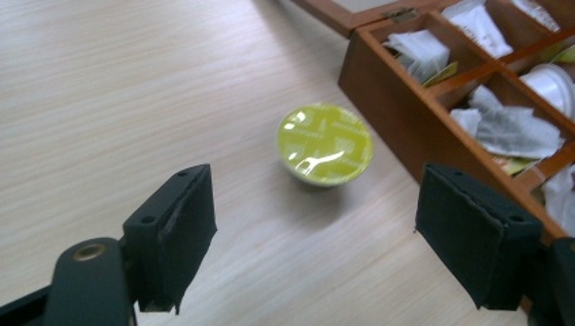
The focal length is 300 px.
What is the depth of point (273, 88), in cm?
22.6
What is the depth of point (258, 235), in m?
0.168
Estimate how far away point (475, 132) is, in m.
0.169
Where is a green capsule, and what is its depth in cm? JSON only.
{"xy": [326, 144], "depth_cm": 15.9}
